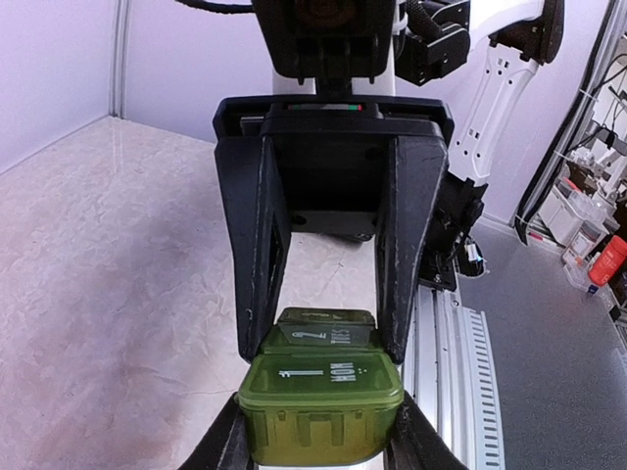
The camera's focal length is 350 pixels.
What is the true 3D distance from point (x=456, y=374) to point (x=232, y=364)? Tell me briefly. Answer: I get 25.4 cm.
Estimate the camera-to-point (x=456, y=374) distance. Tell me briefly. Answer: Looks like 36.4 cm.
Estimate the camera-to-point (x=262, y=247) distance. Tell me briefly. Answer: Around 11.1 cm.
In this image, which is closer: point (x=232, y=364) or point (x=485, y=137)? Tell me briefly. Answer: Point (x=232, y=364) is in front.
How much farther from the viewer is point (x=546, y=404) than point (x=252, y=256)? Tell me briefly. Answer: Point (x=546, y=404) sits 23.5 cm further back.
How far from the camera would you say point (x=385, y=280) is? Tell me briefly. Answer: Approximately 10.9 cm.
